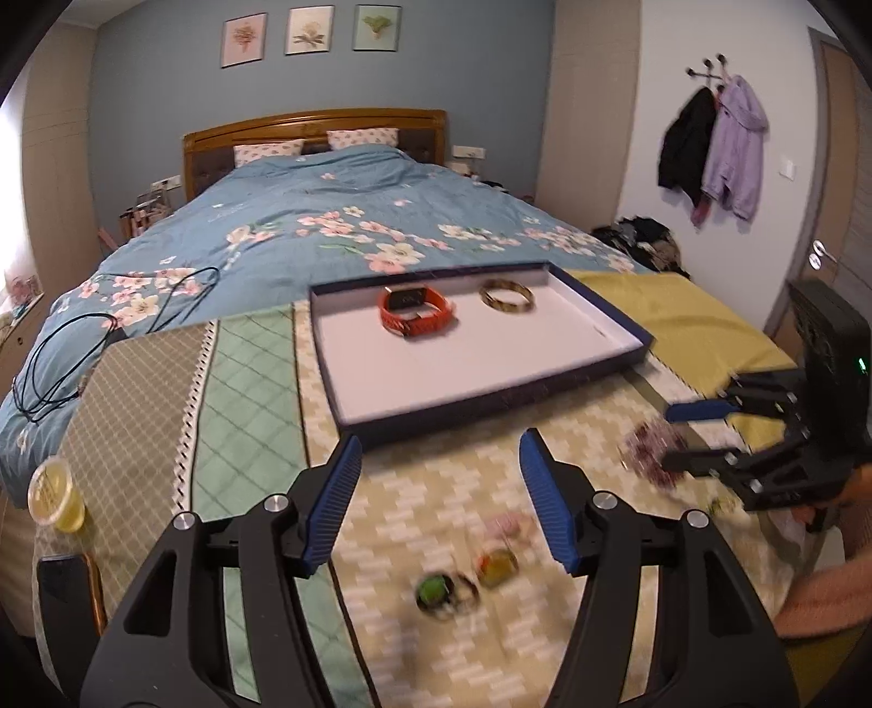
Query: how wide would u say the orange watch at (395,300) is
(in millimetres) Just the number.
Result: 68
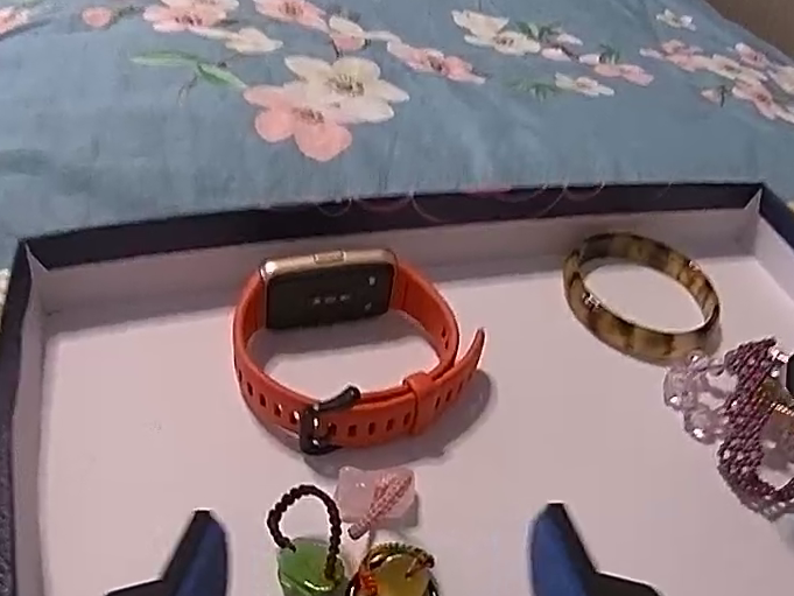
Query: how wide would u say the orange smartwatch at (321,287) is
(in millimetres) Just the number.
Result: 67
